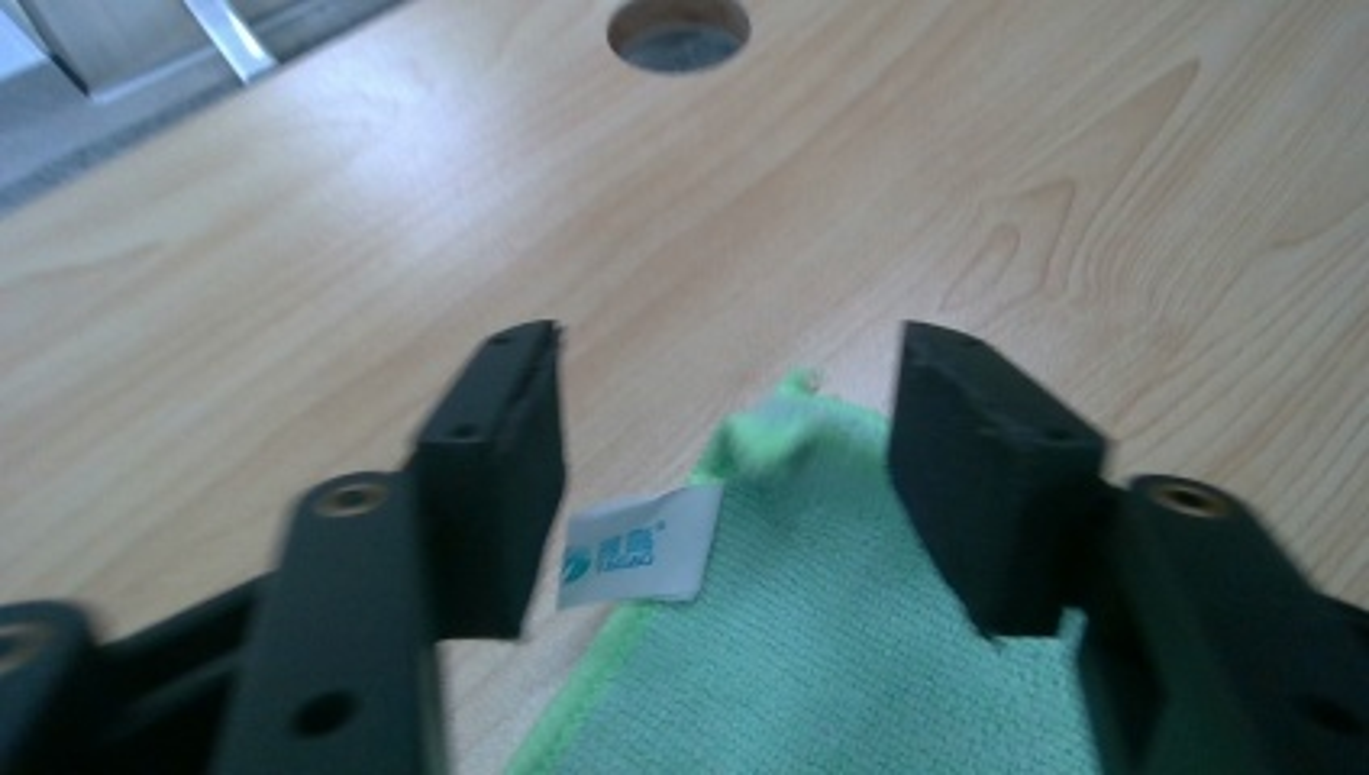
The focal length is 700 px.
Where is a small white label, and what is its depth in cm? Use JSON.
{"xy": [640, 540], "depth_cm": 15.1}
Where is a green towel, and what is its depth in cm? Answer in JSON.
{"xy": [818, 670], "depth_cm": 13.7}
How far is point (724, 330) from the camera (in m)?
0.18
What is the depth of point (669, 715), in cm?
13.5
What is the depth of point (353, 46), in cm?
24.7
